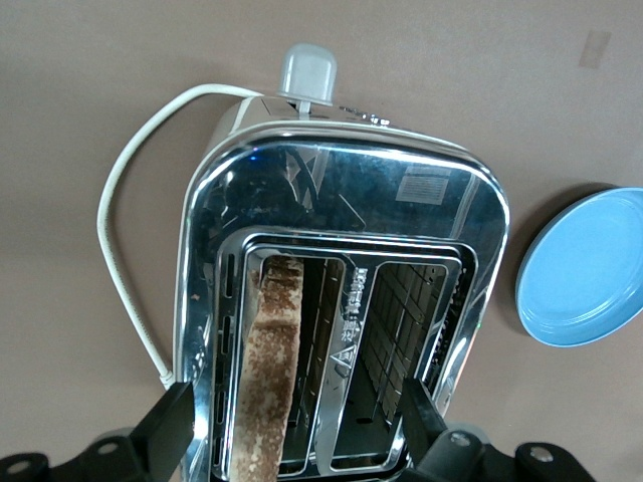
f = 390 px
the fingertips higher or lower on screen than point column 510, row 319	lower
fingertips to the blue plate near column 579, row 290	16.7 in
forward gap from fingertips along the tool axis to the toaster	0.3 in
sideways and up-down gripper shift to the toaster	1.6 in to the right and 2.9 in up
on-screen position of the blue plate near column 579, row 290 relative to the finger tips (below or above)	above
